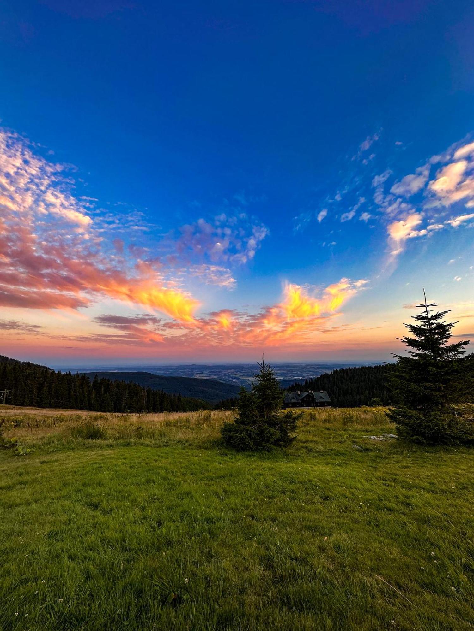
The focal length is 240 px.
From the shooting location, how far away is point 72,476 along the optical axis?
8.86 metres

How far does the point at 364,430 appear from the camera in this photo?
16844mm

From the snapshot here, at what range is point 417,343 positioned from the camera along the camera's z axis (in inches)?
553

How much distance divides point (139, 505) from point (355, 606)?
553cm

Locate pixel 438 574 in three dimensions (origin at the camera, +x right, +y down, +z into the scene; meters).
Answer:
(3.16, 4.06, 3.79)

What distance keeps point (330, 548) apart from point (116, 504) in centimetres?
549

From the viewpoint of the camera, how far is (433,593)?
11.1 ft

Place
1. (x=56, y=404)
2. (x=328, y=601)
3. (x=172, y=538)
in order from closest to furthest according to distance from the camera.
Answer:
(x=328, y=601), (x=172, y=538), (x=56, y=404)

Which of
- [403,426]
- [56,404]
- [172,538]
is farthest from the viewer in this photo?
[56,404]

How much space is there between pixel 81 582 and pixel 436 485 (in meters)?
9.63

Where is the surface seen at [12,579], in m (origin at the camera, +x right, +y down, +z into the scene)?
(-3.31, 3.89, 3.57)

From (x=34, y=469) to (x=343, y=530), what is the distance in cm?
1170

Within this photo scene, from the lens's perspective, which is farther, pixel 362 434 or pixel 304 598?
pixel 362 434

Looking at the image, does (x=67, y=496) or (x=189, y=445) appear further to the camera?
(x=189, y=445)

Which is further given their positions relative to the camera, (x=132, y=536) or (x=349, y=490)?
(x=349, y=490)

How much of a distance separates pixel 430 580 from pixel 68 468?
38.6 ft

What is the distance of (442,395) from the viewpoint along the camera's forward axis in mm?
13070

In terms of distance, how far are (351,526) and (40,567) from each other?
19.4 ft

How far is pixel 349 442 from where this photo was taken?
536 inches

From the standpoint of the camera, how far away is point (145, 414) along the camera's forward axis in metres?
30.5

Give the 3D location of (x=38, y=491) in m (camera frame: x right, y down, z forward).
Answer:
(-6.21, 5.51, 7.59)

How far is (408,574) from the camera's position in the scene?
3805 mm

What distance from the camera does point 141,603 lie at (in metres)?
3.25
